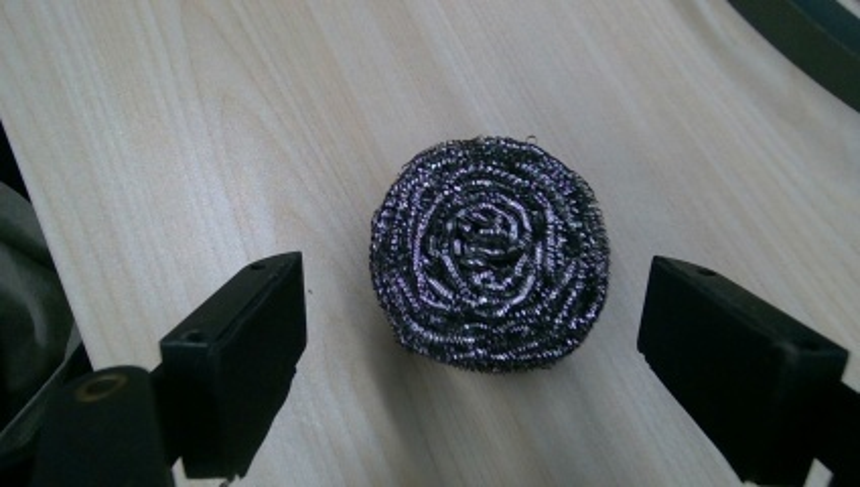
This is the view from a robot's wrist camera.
(1) I'd like to know the width of the round steel-wool scourer. [inches]
Solution: 2.1 inches
(2) The round steel-wool scourer — depth? [inches]
Solution: 3.8 inches
